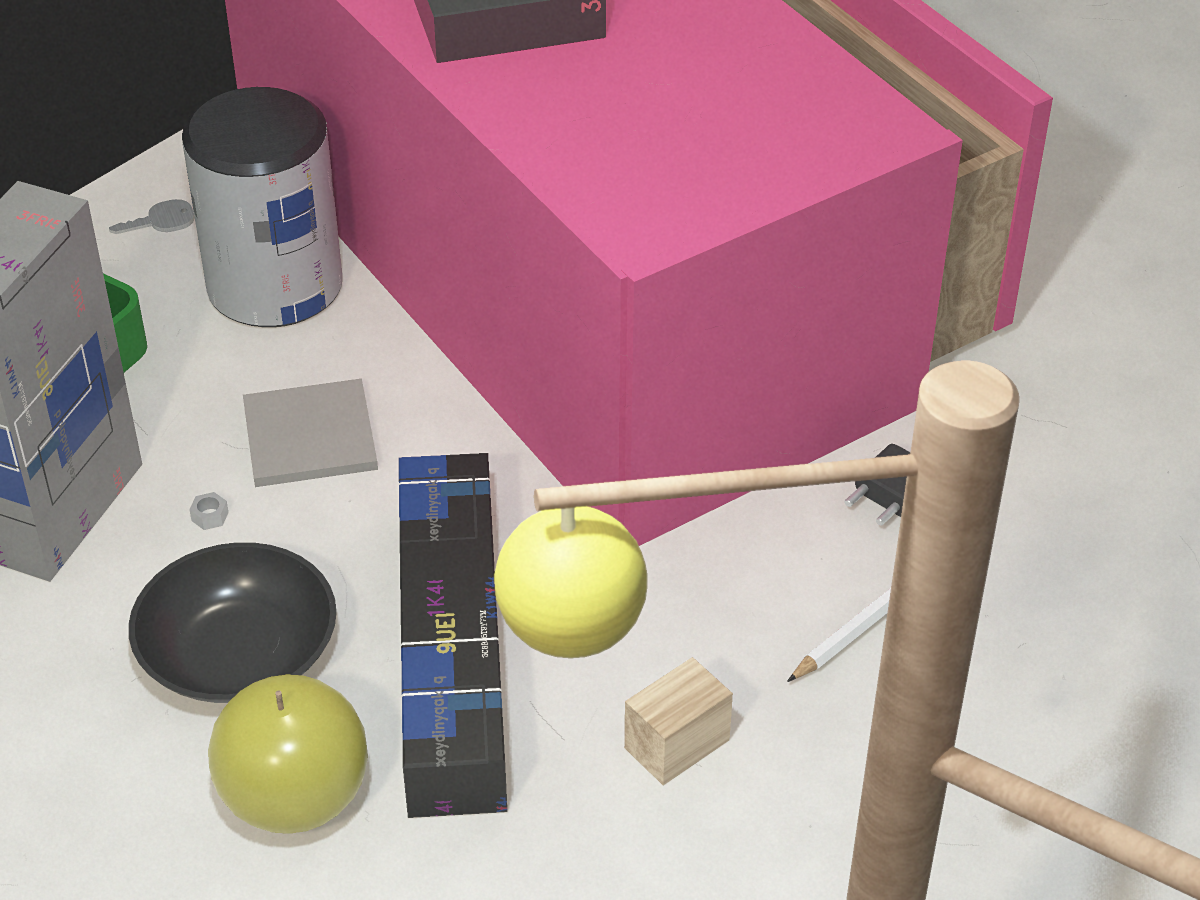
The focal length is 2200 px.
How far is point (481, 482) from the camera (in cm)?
105.0
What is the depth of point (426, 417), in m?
1.134
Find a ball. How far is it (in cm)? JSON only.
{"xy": [571, 583], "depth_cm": 55.2}
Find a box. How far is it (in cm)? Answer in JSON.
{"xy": [449, 639], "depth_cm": 98.1}
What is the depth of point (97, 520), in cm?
108.1
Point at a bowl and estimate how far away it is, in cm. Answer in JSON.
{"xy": [231, 619], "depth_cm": 103.2}
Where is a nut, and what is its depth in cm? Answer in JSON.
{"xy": [207, 504], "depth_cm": 108.6}
